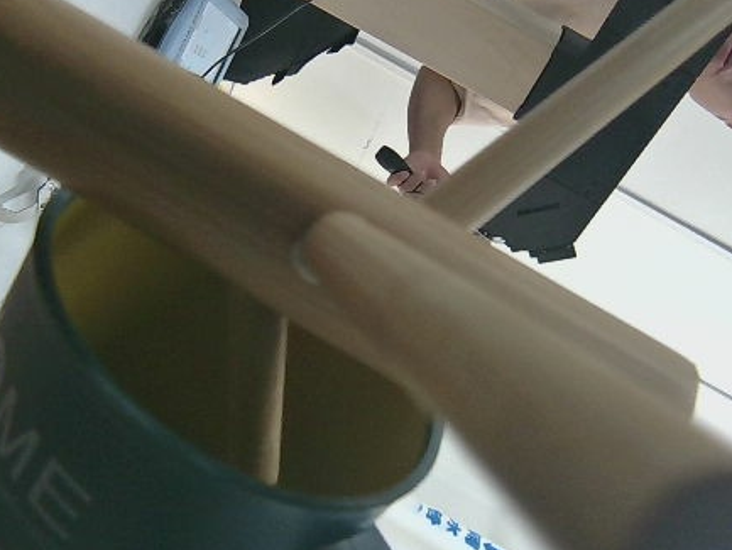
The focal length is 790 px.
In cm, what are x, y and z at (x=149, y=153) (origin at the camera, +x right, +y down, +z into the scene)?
(-3.1, -1.7, 11.0)

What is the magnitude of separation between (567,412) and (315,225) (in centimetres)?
4.8

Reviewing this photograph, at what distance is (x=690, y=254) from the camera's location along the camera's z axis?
90.67 inches

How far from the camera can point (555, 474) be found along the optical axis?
0.233 feet

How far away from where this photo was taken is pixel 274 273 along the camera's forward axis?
0.372 feet

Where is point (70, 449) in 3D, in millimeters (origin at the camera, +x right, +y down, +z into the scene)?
(-42, 25, 113)

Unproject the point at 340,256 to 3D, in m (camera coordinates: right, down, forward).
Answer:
(-0.003, -0.002, 0.102)

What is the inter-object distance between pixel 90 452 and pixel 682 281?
8.025 ft

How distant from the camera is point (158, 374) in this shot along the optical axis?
0.159 metres

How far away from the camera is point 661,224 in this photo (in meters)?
2.283

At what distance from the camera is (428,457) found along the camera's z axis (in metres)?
0.143

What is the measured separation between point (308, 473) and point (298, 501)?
0.154ft

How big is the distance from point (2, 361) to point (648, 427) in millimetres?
96

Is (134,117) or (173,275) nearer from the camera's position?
(134,117)

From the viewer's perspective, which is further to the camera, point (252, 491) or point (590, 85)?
point (590, 85)

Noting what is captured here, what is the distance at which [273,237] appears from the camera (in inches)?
4.37

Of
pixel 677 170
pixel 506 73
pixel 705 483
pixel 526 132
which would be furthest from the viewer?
pixel 677 170

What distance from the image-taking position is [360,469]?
15.5 centimetres

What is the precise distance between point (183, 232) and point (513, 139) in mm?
57

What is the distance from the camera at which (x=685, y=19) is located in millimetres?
143

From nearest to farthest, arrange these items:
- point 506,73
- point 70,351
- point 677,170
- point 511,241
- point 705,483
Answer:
point 705,483
point 70,351
point 506,73
point 511,241
point 677,170

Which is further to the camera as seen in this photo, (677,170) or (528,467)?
(677,170)
